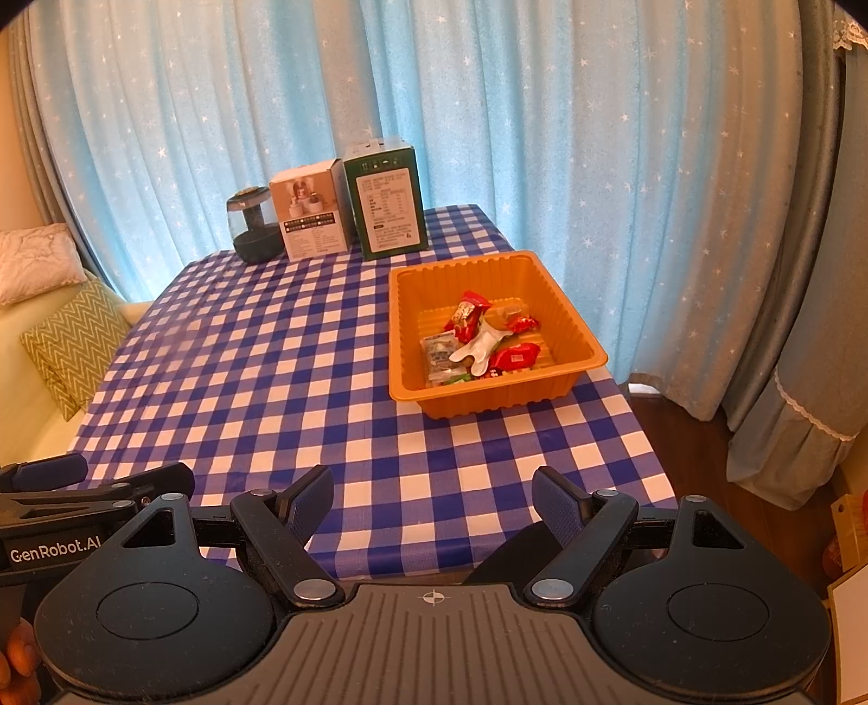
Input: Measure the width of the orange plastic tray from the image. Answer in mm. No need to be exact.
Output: 215 mm
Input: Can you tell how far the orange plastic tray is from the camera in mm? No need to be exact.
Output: 580 mm
